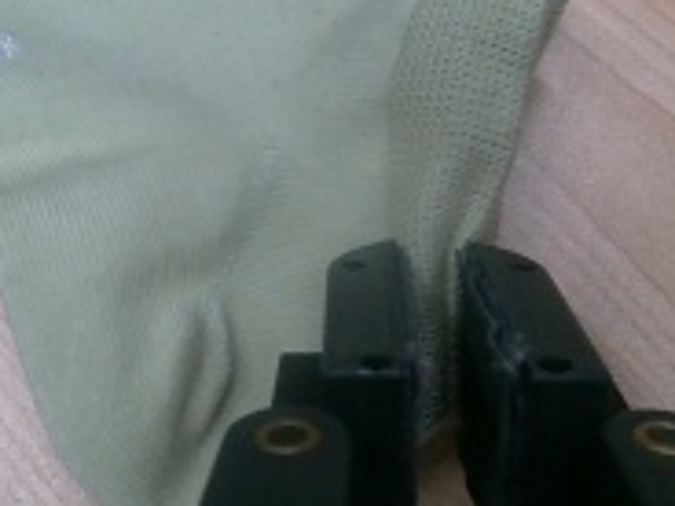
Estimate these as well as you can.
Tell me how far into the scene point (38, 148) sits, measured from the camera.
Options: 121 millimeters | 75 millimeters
121 millimeters
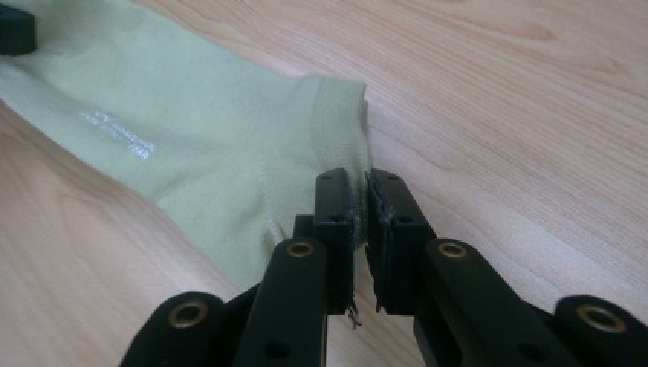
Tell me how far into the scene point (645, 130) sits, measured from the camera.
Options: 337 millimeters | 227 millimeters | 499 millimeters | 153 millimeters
153 millimeters
